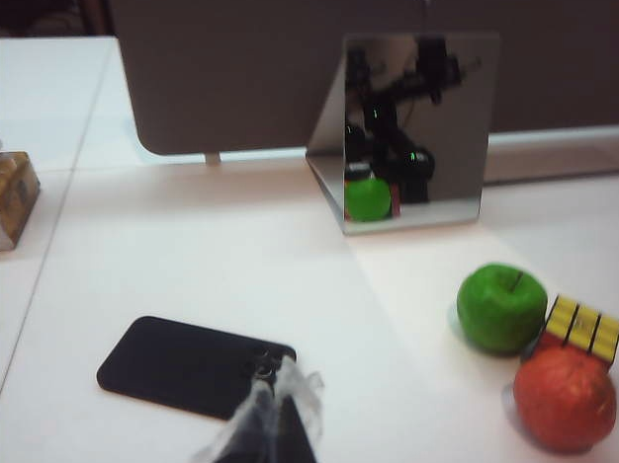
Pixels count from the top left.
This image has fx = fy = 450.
Input: The apple near (501, 307) — depth, in millimetres? A rough figure will do.
Output: 402 mm
Input: Depth estimate for the cube near (583, 329), please. Measure in millimetres. A rough figure will do.
Output: 393 mm
Input: Distance of the orange fruit near (565, 398) from the lens, in millimetres? A rough figure will do.
Output: 332 mm
Input: What distance is pixel (207, 211) from the camera at, in millimetres? A rough figure will do.
Output: 608 mm
